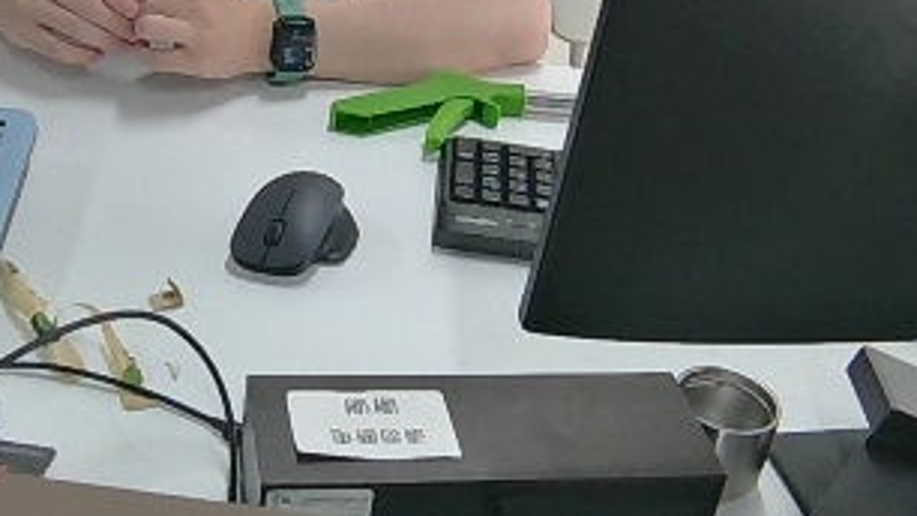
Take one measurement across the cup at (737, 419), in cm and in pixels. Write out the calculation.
Physical span ≈ 6.1 cm
Edges: (717, 368), (758, 471)
Span in the image = √((758 - 717)² + (471 - 368)²) = 111 px
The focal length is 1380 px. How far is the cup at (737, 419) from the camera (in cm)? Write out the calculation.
Distance = focal length · physical span / span in the image = 1380 · 6.1 / 111 = 75.8 cm
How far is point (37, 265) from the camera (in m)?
0.873
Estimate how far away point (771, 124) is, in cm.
57.4
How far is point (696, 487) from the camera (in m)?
0.668
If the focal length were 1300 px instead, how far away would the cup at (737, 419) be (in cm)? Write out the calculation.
Distance = focal length · physical span / span in the image = 1300 · 6.1 / 111 = 71.4 cm
